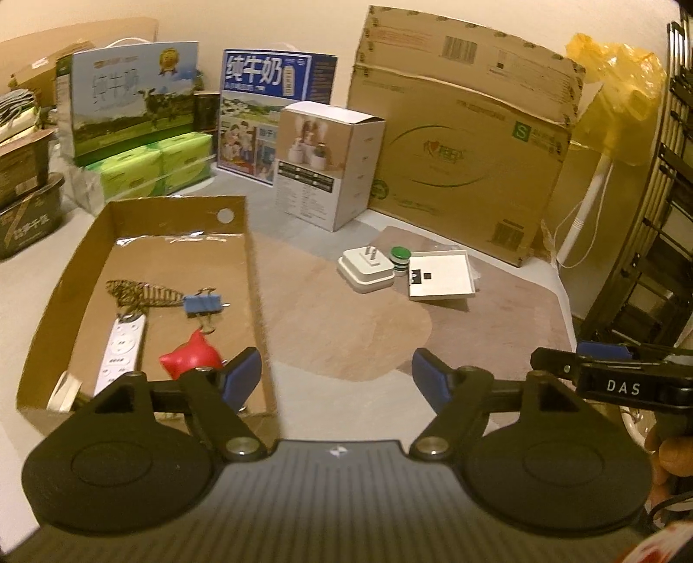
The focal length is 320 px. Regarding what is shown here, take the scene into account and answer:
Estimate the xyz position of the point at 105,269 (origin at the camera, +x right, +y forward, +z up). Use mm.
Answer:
(-307, 348, 7)

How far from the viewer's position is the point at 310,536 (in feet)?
0.123

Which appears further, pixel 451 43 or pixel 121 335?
pixel 451 43

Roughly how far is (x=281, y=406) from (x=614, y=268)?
1083mm

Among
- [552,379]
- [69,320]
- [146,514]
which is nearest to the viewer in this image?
[146,514]

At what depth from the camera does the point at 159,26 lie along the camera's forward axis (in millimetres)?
1192

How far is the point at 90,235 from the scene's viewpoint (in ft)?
1.019

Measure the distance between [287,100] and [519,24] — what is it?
31.40 inches

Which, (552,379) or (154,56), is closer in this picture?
(552,379)

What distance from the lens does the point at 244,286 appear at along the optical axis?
0.379 meters

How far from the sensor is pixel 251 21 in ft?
3.427

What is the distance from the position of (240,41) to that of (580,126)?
1.357m

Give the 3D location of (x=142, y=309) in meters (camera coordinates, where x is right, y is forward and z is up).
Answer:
(-0.221, 0.316, -0.039)

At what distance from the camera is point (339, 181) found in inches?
18.52

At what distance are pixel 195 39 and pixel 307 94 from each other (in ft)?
4.177

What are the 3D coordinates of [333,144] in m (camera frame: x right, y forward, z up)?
(-0.007, 0.445, 0.188)

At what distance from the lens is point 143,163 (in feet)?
1.478

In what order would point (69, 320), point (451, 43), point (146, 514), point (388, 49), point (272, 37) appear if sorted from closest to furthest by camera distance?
point (146, 514)
point (69, 320)
point (451, 43)
point (388, 49)
point (272, 37)

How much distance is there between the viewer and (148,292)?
1.085 feet

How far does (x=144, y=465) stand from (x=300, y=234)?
463 mm

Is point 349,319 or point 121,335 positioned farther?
point 349,319

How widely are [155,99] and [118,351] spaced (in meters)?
0.465

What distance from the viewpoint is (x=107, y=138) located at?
1.352 ft
